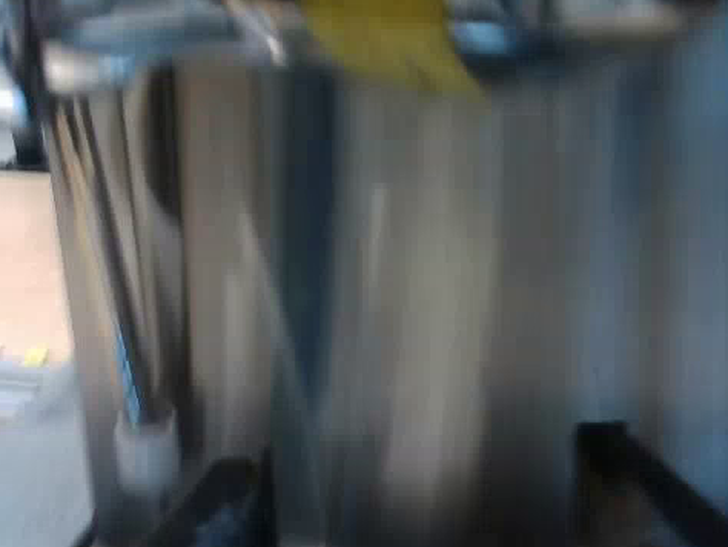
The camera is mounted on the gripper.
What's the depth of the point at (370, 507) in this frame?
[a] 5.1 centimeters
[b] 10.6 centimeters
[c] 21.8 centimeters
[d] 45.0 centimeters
c
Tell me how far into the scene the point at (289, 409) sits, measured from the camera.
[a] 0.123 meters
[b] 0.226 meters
b
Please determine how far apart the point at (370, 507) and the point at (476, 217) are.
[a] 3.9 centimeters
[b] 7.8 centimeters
b
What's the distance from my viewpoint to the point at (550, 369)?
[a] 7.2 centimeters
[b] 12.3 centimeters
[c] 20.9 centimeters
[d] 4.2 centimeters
c
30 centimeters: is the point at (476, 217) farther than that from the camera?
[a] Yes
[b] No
b
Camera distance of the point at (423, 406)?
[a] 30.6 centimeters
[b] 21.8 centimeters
b
